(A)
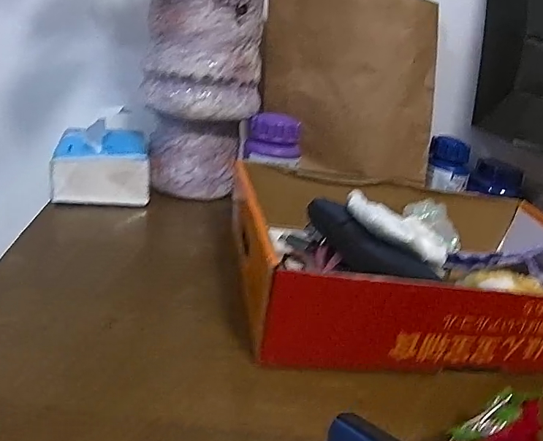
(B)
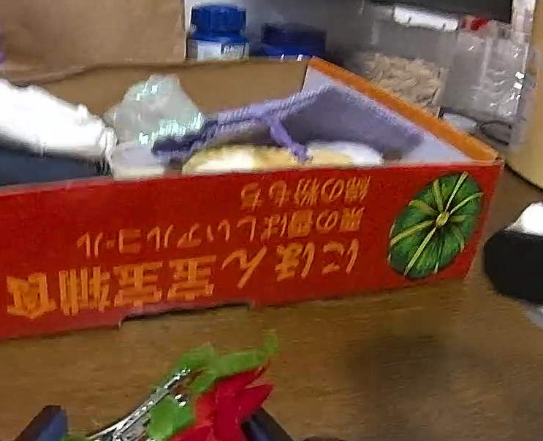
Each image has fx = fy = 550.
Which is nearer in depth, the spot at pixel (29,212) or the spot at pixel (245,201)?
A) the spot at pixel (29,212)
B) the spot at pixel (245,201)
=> A
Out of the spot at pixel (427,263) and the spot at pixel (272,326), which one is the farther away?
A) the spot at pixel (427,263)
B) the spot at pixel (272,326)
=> A
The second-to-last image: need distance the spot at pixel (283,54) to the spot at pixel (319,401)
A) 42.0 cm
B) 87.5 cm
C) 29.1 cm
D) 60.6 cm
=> A
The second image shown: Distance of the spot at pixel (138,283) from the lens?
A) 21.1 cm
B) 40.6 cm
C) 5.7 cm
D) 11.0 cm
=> A
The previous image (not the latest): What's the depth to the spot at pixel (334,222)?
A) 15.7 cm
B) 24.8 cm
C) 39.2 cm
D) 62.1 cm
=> C
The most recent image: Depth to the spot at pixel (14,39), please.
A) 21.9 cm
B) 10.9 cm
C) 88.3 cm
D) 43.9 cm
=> D
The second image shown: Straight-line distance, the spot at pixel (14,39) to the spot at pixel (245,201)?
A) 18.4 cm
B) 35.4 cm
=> B
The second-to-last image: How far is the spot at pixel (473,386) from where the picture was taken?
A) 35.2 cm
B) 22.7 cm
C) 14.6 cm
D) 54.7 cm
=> A
